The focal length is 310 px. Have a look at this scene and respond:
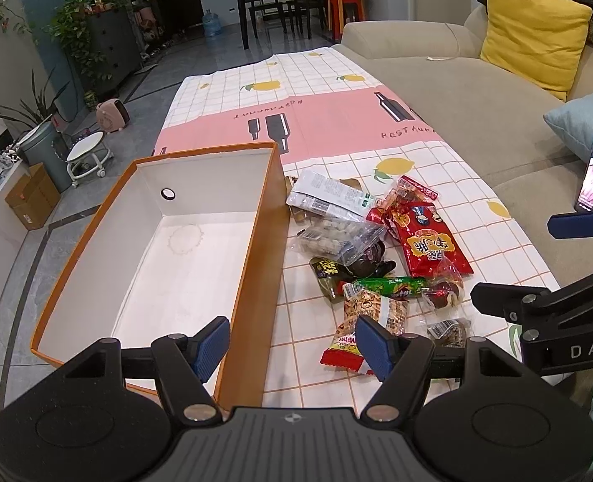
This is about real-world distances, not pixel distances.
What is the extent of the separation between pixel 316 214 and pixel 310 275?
0.083 metres

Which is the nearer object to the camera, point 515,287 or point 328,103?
point 515,287

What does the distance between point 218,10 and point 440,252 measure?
5.148 metres

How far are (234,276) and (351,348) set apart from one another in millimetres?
178

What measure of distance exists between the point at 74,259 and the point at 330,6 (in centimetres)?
301.3

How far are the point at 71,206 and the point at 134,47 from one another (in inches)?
112.39

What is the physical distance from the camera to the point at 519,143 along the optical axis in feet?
1.690

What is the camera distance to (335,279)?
1.070ft

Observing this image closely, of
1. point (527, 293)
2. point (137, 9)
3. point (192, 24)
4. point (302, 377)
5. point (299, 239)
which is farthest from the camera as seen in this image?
point (192, 24)

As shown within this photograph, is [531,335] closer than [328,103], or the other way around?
[531,335]

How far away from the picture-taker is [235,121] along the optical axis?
2.179ft

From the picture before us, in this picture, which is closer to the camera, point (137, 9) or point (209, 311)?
point (209, 311)

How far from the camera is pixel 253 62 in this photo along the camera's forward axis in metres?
2.415

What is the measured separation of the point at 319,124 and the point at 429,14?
2519 mm

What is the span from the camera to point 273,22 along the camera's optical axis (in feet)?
12.055

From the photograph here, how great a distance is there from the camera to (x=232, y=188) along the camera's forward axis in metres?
0.414

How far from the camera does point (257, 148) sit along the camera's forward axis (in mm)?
363

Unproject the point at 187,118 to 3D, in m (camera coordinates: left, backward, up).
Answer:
(0.279, -0.726, 0.315)

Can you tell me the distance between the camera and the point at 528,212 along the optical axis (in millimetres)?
400

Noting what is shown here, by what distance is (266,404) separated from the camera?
0.271m

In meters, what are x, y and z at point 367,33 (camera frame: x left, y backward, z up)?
(-0.269, -0.972, 0.788)

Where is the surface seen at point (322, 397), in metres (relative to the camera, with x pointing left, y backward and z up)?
(-0.025, -0.269, -0.147)

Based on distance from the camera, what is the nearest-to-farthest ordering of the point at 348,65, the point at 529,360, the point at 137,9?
the point at 529,360, the point at 348,65, the point at 137,9
